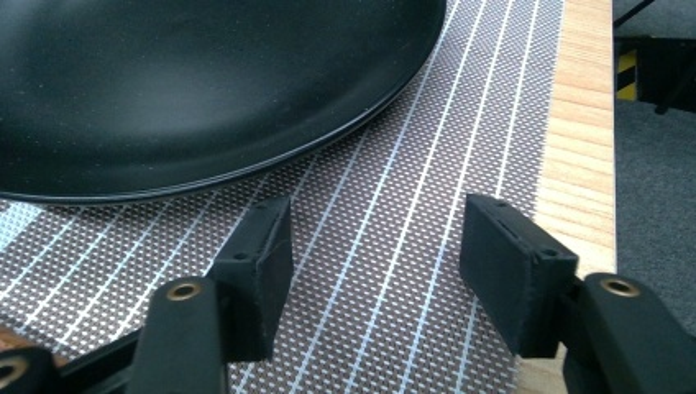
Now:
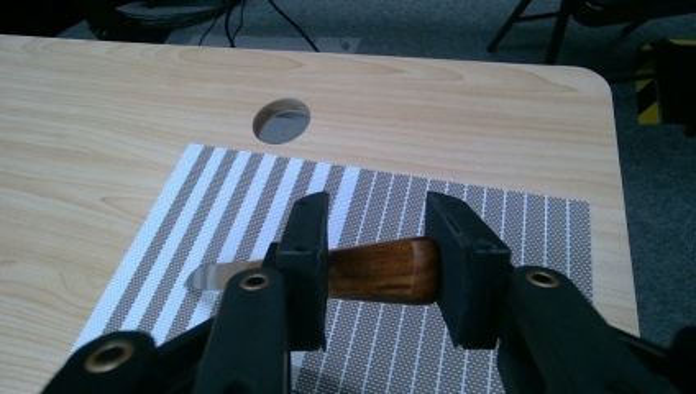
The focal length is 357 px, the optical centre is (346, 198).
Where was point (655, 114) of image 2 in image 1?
[632, 92]
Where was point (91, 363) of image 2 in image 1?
on the gripper
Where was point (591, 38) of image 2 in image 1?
hidden
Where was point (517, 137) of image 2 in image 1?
out of view
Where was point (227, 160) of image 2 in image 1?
out of view
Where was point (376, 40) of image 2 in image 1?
out of view
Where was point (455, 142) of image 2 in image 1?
out of view
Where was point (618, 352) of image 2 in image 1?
on the gripper
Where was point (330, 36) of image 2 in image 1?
out of view
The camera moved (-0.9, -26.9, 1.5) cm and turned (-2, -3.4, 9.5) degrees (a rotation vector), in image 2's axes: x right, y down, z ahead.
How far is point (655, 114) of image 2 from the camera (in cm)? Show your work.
Match in image 1: (632, 92)
Lens distortion: small
Corrected for the turn = (632, 92) rotated by (2, 3.4, -9.5) degrees = (648, 22)
Parallax in y = 22 - 114 = -92 px
Pixels from centre = 22 - 198 = -176 px
Depth = (focal length * move down - pixels from centre * move ahead) / parallax = (357 * (-26.9) - (-176) * 1.5) / (-92) = (-9603.3 - (-264)) / (-92) = -9339.3 / (-92) = 101.5 cm
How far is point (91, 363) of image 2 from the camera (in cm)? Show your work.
Match in image 1: it moves with the camera, so can't triangulate
Depth ≈ 5.2 cm
